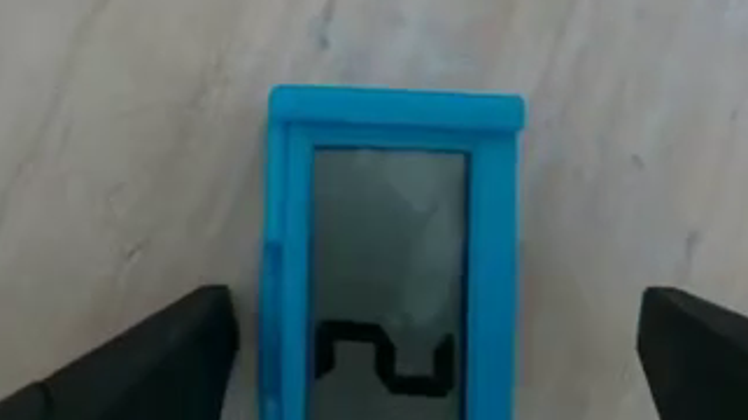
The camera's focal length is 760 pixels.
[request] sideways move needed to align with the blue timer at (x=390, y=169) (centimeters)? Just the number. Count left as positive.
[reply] +0.6
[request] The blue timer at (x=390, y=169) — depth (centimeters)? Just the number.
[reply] 9.4
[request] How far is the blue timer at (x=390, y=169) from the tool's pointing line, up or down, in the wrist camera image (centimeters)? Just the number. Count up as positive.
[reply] +2.5
